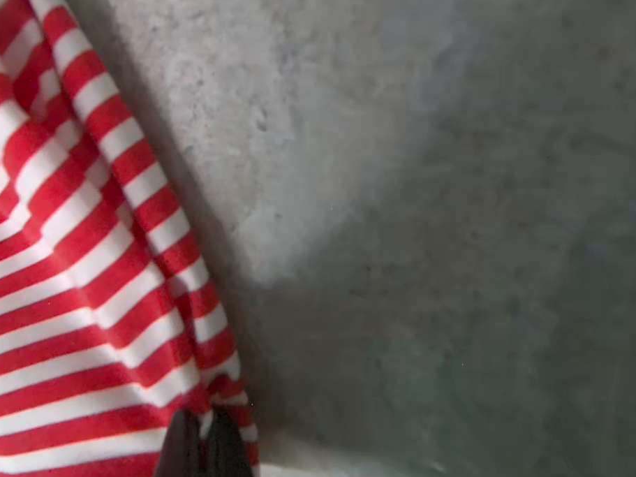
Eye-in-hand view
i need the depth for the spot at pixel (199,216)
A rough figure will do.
Approx. 90 millimeters.

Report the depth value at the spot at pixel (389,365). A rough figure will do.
Approx. 84 millimeters.

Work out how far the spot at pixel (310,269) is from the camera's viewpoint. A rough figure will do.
Approx. 83 millimeters.

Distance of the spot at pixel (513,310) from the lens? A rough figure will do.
Approx. 72 millimeters.

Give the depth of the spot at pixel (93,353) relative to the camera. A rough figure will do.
Approx. 100 millimeters.

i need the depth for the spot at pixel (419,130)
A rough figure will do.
Approx. 66 millimeters.

